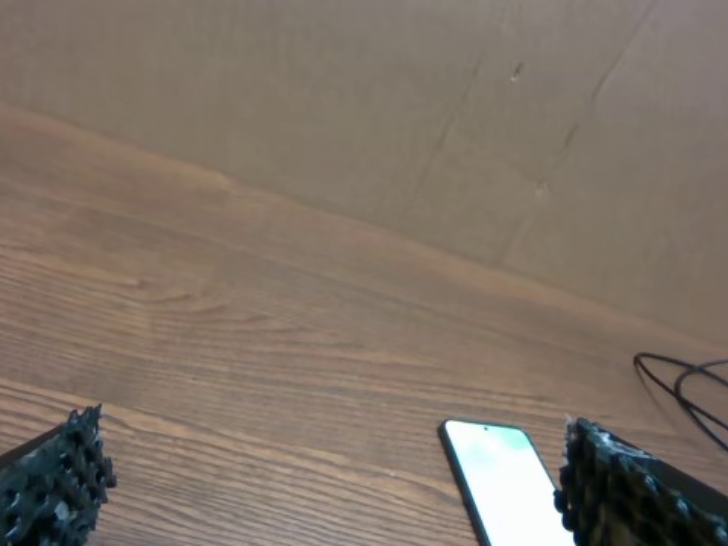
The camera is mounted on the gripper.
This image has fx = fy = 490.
The straight-line distance between the gripper tips and the phone is 28.2 cm.
